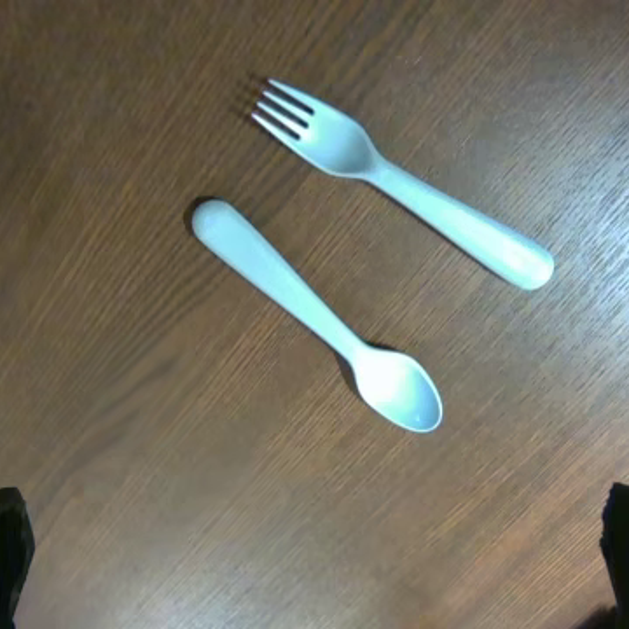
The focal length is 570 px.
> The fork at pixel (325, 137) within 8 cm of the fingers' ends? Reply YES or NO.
NO.
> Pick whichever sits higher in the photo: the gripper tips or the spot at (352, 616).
The gripper tips.
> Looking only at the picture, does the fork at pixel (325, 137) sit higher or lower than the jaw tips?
Higher.
